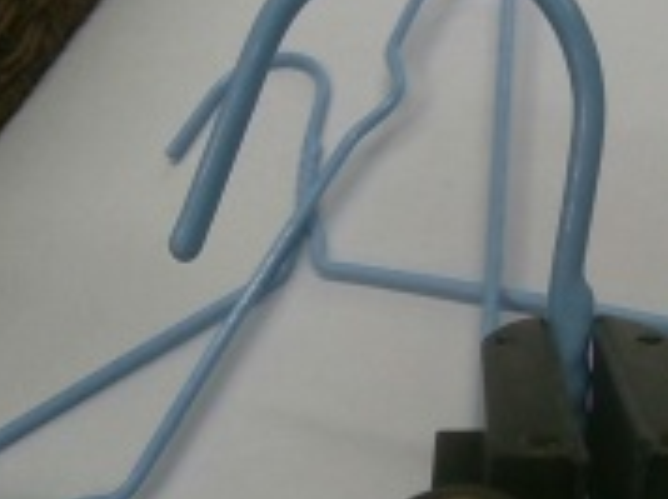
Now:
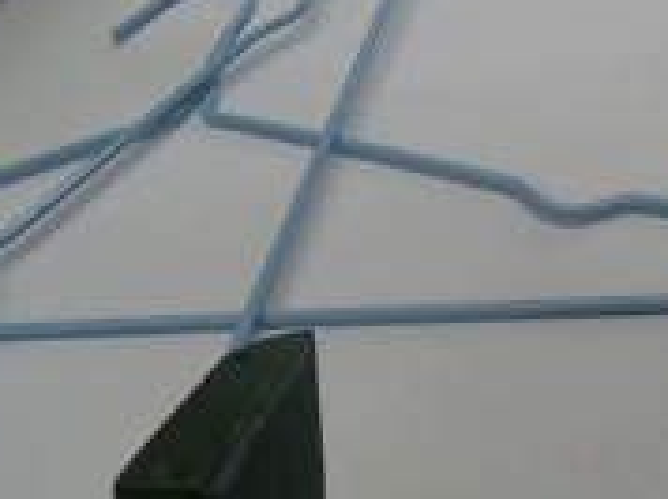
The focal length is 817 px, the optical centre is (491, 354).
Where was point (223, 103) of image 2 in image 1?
[333, 243]
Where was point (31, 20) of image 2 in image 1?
[63, 140]
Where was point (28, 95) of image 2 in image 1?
[90, 253]
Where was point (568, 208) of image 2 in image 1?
out of view
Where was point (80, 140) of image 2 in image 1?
[174, 316]
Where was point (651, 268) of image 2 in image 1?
out of view
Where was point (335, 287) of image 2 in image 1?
out of view
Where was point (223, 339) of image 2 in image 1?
out of view
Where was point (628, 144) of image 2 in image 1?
out of view
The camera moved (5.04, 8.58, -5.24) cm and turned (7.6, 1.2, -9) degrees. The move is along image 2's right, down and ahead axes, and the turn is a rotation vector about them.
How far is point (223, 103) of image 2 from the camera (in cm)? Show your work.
Same point in image 1: (333, 243)
Lens distortion: small
Corrected for the turn = (333, 243) rotated by (-7.6, -1.2, 9) degrees = (328, 327)
Shift in y = 327 - 103 = 224 px
Pixels from centre = 327 - 354 = -27 px
Depth = (focal length · move down - pixels from centre · move ahead) / shift = (817 · 8.58 - (-27) · (-5.24)) / 224 = (7009.86 - 141.48) / 224 = 6868.38 / 224 = 30.7 cm
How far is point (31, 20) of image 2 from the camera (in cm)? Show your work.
Same point in image 1: (63, 140)
Lens distortion: small
Corrected for the turn = (63, 140) rotated by (-7.6, -1.2, 9) degrees = (84, 187)
Shift in y = 187 - 20 = 167 px
Pixels from centre = 187 - 354 = -167 px
Depth = (focal length · move down - pixels from centre · move ahead) / shift = (817 · 8.58 - (-167) · (-5.24)) / 167 = (7009.86 - 875.08) / 167 = 6134.78 / 167 = 36.7 cm
